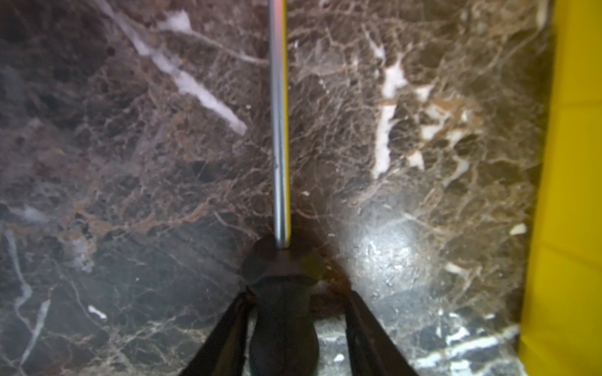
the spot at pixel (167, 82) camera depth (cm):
7.7
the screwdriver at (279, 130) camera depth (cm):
7.9
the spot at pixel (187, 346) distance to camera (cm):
10.4
